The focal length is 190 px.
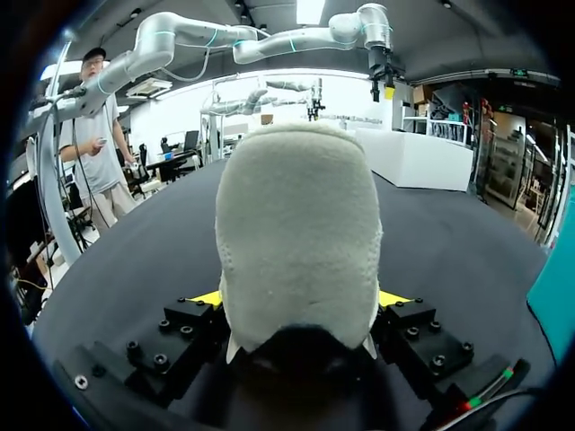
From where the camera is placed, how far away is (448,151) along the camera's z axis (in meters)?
0.376

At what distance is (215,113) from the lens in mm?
1542

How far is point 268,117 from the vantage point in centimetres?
373.1

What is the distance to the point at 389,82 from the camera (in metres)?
0.378

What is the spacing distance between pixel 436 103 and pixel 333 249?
4151 millimetres

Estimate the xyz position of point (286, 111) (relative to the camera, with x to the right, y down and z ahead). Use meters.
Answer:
(-0.330, -2.440, 3.707)

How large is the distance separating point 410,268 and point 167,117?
5.932m

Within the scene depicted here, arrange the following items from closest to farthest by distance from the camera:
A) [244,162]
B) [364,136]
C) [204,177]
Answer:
1. [244,162]
2. [204,177]
3. [364,136]

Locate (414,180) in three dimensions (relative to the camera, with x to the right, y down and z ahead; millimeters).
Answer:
(296, -104, 420)

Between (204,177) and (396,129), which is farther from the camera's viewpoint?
(396,129)

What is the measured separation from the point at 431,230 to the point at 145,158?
14.424 feet

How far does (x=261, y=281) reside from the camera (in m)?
0.057

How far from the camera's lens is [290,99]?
2.013m

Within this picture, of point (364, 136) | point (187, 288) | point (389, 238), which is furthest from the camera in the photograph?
point (364, 136)

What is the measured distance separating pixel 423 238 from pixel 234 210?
0.835ft

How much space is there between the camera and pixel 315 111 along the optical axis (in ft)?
5.157

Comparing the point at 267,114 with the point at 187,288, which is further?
the point at 267,114

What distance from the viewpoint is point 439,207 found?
319 millimetres

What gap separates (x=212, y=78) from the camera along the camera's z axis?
132.91 inches

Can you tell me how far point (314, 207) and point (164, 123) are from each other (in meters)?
5.920

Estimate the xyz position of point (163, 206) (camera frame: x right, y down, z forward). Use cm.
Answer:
(-31.0, -3.4, 34.2)

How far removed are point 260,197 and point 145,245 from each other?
10.43 inches

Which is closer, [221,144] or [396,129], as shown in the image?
[221,144]
